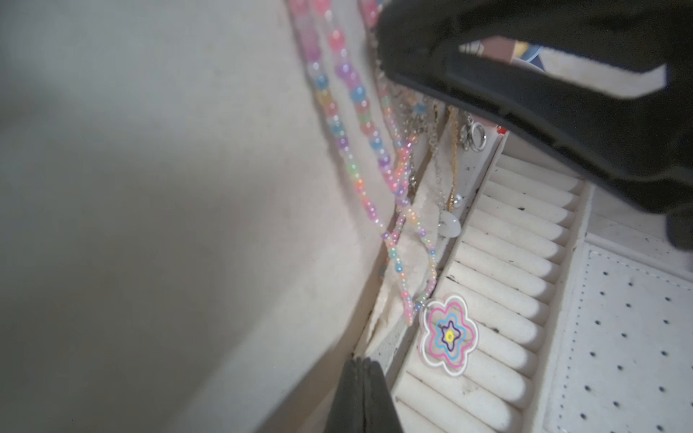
Operator: Please verify whether the lens is less than 9.1 centimetres from pixel (287, 135). Answer in JSON.
Robot: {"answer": true}
Operator: Pixel (384, 152) vs pixel (216, 191), which is nearer the lens? Answer in JSON.
Robot: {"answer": "pixel (216, 191)"}
Operator: Tell me if pixel (223, 35) is farther away than pixel (347, 406). Answer in JSON.
Robot: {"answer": false}
Operator: How far off is pixel (332, 132) from whoever took this picture (centimeters)? Roughly is fine. Answer in JSON.
Robot: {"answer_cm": 6}
Operator: How far off is pixel (320, 53) from whoever took this picture (centimeters)? Roughly is fine. Answer in JSON.
Robot: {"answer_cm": 6}
Operator: Taking depth into account, what's the distance between pixel (332, 132) and pixel (216, 191) (centimeters)? Roughly is fine. Answer in JSON.
Robot: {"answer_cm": 3}
